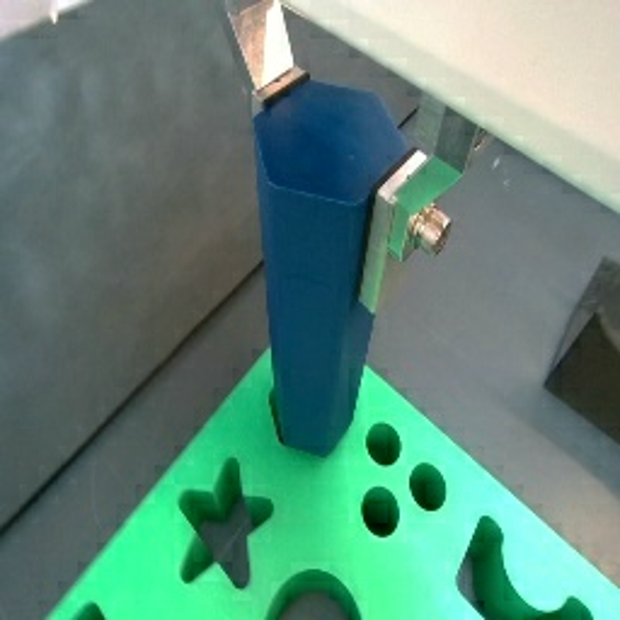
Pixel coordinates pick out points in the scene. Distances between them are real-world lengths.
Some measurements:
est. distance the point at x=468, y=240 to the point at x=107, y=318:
337mm
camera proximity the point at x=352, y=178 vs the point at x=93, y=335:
the point at x=352, y=178
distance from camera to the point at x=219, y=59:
339mm
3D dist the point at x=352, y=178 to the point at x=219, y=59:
289mm
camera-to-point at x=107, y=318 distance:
285mm
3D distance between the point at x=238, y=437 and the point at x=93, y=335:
131mm
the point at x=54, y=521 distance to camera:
261mm
